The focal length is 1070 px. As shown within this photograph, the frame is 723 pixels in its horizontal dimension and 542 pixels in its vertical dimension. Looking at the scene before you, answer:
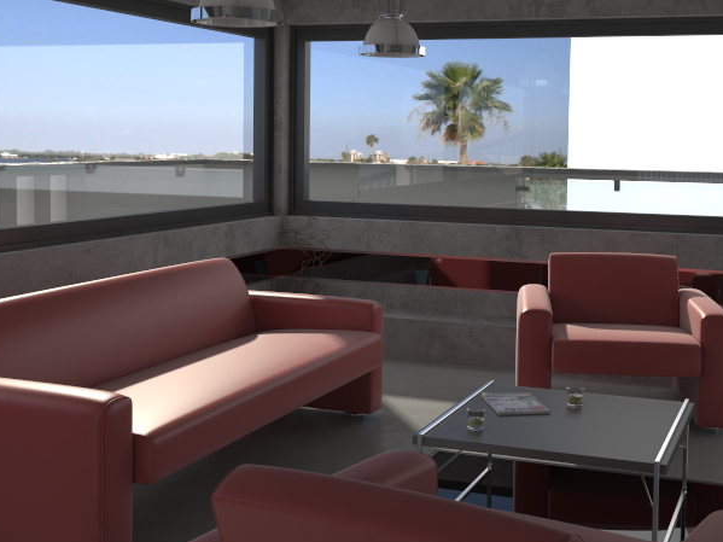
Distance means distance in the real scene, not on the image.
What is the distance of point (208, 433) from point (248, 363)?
848mm

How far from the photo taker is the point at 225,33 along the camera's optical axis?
7.77 metres

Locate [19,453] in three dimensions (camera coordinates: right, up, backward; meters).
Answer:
(-1.22, -0.65, -3.96)

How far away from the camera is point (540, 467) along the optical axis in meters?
5.27

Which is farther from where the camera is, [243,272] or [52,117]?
[243,272]

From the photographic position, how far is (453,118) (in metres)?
8.00

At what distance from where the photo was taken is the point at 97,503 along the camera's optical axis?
3.86 m

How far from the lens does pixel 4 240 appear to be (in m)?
5.78

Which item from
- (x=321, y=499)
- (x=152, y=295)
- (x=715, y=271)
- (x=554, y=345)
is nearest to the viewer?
(x=321, y=499)

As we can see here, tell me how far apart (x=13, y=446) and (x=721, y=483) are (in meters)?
3.14

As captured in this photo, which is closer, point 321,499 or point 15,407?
point 321,499

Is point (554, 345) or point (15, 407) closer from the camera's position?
point (15, 407)

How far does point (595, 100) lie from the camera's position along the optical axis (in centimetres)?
756

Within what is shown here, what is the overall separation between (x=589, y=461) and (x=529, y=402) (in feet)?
2.51

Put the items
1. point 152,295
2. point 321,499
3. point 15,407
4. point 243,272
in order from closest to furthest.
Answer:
point 321,499, point 15,407, point 152,295, point 243,272

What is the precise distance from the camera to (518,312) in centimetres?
609

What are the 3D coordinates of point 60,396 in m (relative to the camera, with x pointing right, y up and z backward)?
(-1.06, -0.44, -3.91)

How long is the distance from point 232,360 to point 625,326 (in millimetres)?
2425

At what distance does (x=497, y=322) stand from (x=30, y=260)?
3.25 m

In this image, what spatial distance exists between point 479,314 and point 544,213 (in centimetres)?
89

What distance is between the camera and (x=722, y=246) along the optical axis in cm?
715

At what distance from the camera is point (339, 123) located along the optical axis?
8.37 metres

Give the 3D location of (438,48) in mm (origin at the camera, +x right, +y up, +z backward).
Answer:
(583, 1678, -7985)
